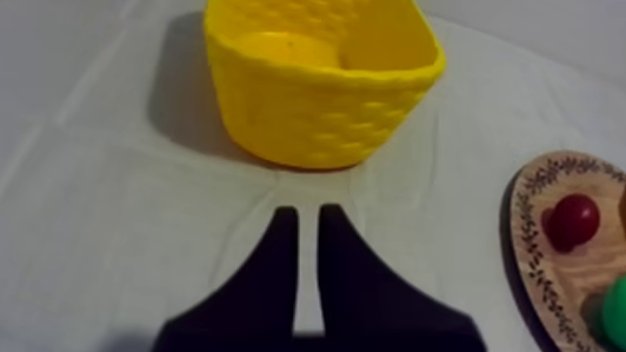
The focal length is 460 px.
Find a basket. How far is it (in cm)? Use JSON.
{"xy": [319, 92], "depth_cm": 31.5}
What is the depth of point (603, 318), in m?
0.310
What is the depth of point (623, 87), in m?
0.701
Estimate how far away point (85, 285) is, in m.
0.270
